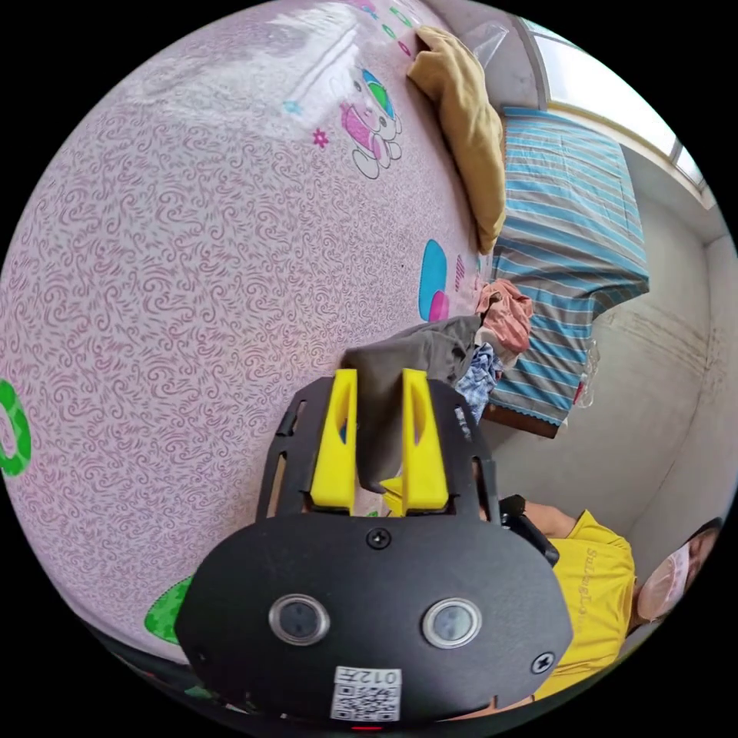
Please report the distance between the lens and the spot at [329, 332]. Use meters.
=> approximately 0.172 m
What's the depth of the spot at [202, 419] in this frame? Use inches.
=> approximately 3.9 in
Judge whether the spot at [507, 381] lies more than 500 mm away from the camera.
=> yes
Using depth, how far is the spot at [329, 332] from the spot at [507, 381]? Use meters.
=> approximately 1.335 m
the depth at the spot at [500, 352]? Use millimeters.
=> approximately 894 mm
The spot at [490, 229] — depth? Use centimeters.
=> approximately 47.6 cm
